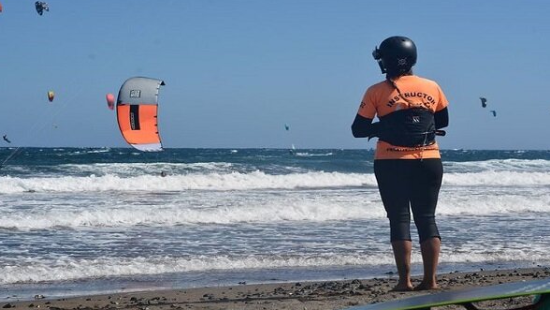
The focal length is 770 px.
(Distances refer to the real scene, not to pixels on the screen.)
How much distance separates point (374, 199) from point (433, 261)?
37.9ft

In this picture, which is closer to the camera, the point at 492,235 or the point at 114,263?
the point at 114,263

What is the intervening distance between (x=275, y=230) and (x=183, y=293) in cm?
471

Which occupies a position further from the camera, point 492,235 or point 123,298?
point 492,235

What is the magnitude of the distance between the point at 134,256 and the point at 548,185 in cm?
1955

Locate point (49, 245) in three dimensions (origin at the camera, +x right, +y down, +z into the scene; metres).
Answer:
(-2.63, 1.06, 8.94)

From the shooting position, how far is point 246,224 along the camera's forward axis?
1140 centimetres

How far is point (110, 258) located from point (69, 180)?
15.2m

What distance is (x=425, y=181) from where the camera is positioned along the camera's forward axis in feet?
15.4

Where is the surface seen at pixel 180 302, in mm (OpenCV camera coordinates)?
(-670, 1036, 5414)

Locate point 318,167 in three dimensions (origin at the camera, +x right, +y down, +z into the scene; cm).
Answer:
(194, 54, 3429)

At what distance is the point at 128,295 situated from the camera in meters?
5.87

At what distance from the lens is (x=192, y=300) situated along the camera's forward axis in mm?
5508

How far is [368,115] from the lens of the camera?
4.70 metres

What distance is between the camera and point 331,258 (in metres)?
7.80

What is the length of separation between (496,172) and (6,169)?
18637 millimetres

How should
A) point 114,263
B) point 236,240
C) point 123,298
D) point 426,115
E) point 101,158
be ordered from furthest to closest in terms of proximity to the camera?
point 101,158 → point 236,240 → point 114,263 → point 123,298 → point 426,115

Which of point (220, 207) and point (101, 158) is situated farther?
point (101, 158)

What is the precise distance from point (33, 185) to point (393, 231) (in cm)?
1773

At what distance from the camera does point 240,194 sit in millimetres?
19172

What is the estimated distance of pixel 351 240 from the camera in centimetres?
943

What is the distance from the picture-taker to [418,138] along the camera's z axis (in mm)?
4666

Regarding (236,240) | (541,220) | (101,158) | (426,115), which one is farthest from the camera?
(101,158)
